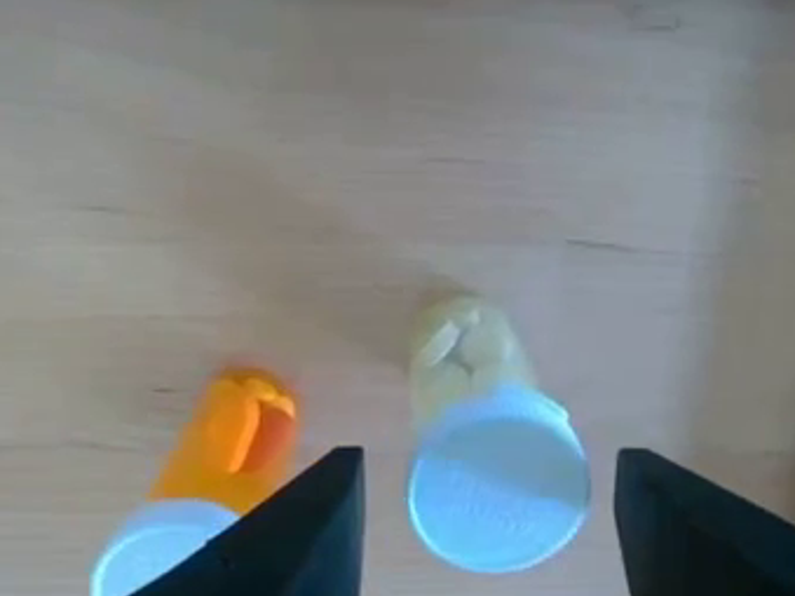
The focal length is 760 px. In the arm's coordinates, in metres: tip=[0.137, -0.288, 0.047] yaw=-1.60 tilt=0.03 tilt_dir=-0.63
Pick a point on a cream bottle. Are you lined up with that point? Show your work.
Cream bottle: at (491, 456)
Where the gripper would land: (494, 480)
Error right in the picture ≈ -0.001 m
Error up in the picture ≈ 0.007 m
Picture right, in the arm's axes = (cos(yaw), sin(yaw)) = (cos(-1.60), sin(-1.60)) = (-0.029, -1.000)
Picture up, in the arm's axes = (-sin(yaw), cos(yaw)) = (1.000, -0.029)
Move = error right * picture right + error up * picture up = -0.001 * (-0.029, -1.000) + 0.007 * (1.000, -0.029) = (0.007, 0.001) m
Goal = tip + move = (0.137, -0.288) + (0.007, 0.001) = (0.144, -0.287) m
Distance to move = sqrt(0.007^2 + 0.001^2) = 0.007 m
Lined up (within 0.02 m)? 0.007 < 0.02, so yes
